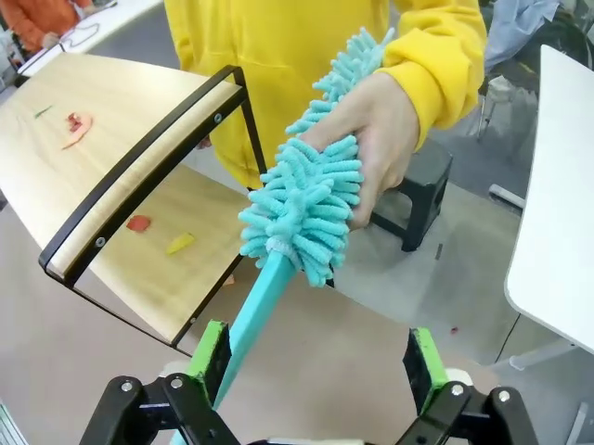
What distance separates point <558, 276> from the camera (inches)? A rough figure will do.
17 in

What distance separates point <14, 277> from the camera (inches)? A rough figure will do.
29 in

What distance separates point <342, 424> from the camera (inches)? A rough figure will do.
16 in

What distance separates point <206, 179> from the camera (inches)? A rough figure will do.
19 in

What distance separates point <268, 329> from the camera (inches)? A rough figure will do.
20 in

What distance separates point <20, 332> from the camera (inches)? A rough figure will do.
25 in

